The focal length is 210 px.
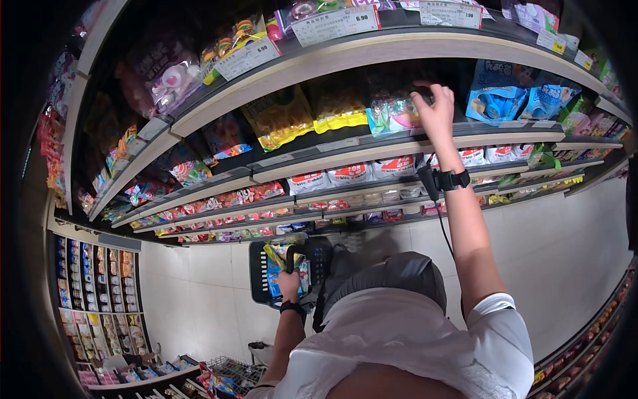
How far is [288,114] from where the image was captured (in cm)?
46.7

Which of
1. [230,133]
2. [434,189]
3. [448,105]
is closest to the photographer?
[448,105]

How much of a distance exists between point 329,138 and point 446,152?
0.279 metres

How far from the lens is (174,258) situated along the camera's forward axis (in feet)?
6.150

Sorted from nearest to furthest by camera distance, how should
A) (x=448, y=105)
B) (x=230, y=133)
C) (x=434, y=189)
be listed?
1. (x=448, y=105)
2. (x=434, y=189)
3. (x=230, y=133)

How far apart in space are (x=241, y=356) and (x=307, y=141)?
202.8cm

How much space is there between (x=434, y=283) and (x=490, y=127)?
0.403 m

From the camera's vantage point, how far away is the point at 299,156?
481 mm

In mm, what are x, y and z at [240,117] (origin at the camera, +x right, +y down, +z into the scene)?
(-265, -251, 515)

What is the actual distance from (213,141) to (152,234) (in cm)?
161.2

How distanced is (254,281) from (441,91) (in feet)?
3.921

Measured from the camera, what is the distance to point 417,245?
4.236ft

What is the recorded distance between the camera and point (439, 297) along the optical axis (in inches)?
15.09

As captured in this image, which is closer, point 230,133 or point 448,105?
point 448,105

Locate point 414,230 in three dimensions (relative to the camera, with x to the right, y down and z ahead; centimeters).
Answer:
(56.9, 17.7, 131.4)

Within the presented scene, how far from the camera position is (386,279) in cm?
42.3

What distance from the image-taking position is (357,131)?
0.464 metres

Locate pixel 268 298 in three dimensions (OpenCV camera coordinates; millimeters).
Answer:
(-391, 585, 1129)

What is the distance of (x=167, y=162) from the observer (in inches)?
20.25

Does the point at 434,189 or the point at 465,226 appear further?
the point at 434,189

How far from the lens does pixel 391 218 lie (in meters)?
1.234

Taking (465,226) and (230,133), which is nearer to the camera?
(465,226)

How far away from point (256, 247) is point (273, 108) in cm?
88.8
